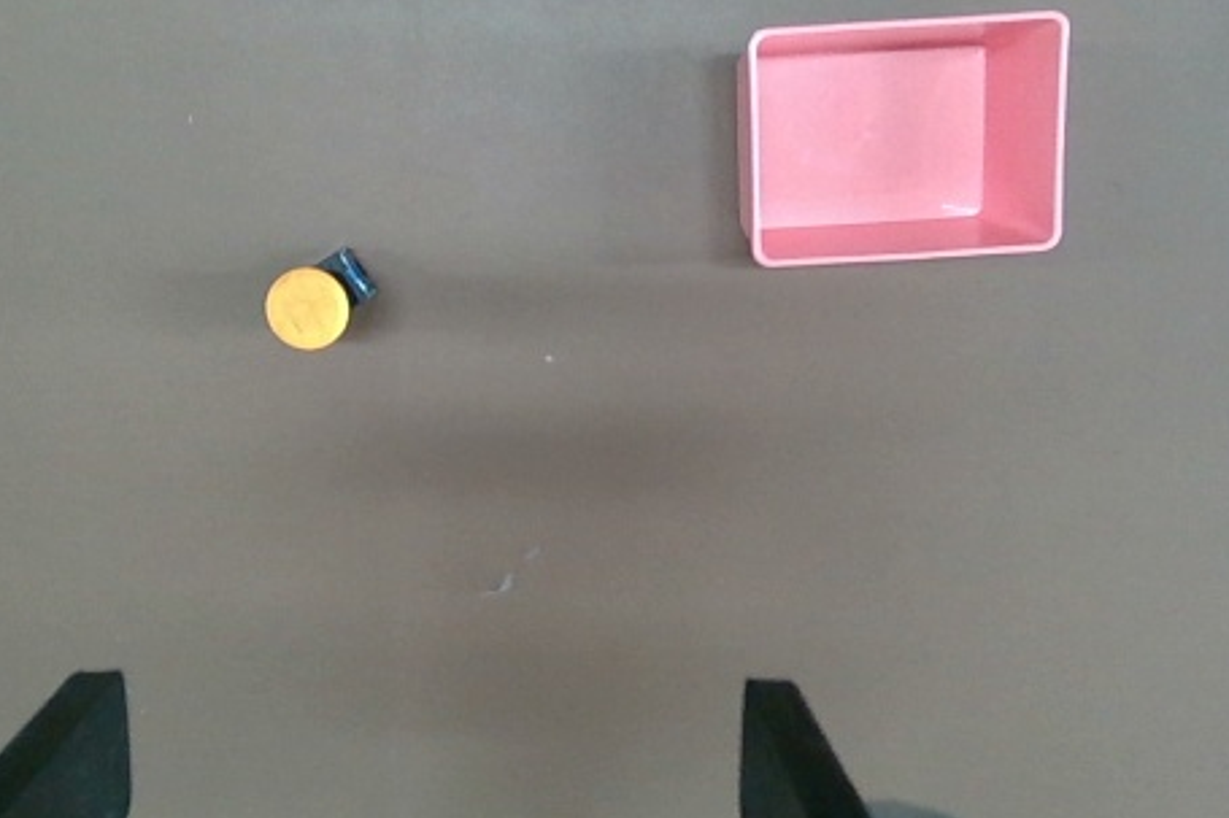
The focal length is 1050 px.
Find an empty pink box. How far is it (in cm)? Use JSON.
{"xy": [906, 133], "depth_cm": 54.5}
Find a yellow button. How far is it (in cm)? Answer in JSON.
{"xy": [311, 306], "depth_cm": 49.0}
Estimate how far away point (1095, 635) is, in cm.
60.2
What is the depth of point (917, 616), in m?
0.602
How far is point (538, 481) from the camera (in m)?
0.589
